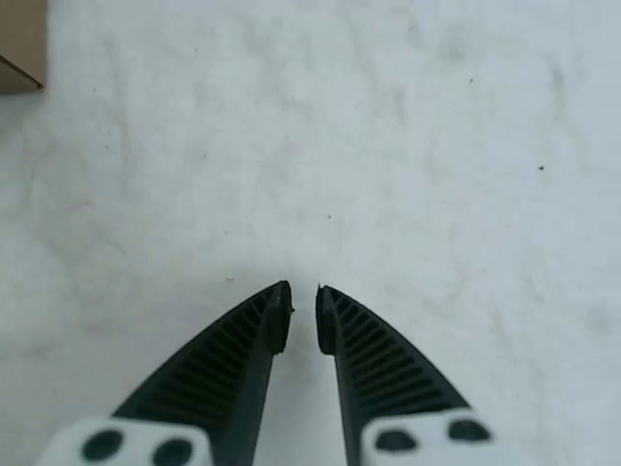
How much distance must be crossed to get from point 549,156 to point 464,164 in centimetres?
2.6

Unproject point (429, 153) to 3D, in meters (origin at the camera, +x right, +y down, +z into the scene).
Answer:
(0.039, -0.026, 0.144)

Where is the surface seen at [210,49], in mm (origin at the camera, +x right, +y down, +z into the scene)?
(-34, -62, 151)

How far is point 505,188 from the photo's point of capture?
0.142 metres

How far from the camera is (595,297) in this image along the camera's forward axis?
0.449 ft

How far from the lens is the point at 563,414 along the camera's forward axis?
0.131 meters

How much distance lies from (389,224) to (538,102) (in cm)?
6.1

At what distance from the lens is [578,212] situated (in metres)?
0.136

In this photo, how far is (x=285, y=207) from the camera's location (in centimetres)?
14.5

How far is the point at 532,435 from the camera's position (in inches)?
5.16

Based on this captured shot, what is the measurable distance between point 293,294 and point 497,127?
0.085 meters

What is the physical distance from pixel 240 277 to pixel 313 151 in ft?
0.157

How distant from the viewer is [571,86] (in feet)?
0.460

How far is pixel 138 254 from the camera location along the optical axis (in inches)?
5.74

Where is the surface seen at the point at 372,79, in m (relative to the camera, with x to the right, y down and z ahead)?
(0.020, -0.050, 0.144)

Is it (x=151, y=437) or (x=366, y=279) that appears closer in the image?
(x=151, y=437)

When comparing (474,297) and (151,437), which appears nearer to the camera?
(151,437)

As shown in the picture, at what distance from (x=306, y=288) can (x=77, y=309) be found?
0.244 ft

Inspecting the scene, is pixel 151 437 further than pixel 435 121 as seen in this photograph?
No

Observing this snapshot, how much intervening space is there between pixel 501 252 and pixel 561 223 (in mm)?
20

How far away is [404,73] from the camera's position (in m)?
0.143
